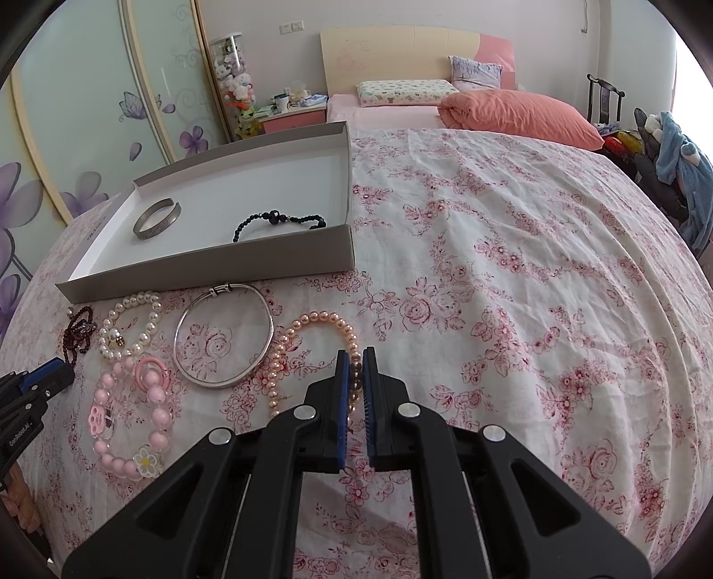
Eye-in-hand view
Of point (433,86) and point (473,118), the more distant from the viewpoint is point (433,86).
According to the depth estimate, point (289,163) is 276 millimetres from the camera.
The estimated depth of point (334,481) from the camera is 93 millimetres.
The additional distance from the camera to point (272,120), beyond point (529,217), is 1382 millimetres.
